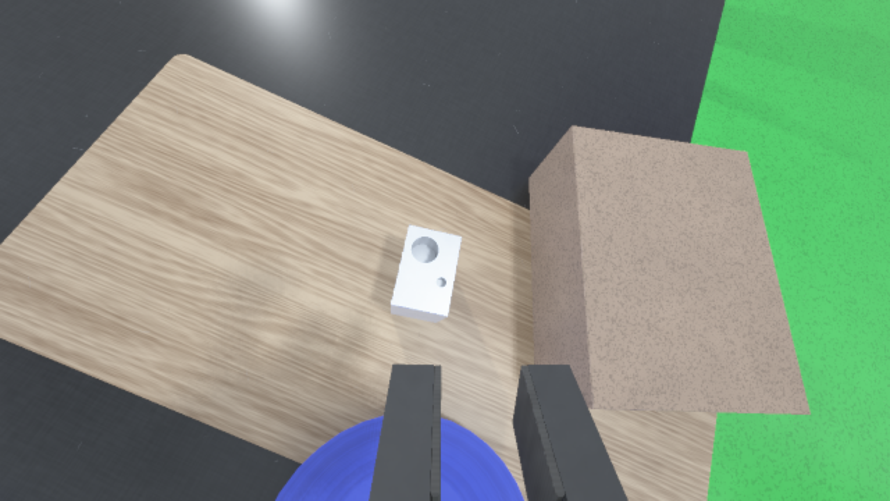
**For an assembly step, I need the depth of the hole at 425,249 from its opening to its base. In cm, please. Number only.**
2.1

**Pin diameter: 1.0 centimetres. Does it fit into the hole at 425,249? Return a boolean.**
True

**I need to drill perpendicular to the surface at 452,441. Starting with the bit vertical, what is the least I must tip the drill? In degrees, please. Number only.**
27

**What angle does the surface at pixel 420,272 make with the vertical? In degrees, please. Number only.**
90

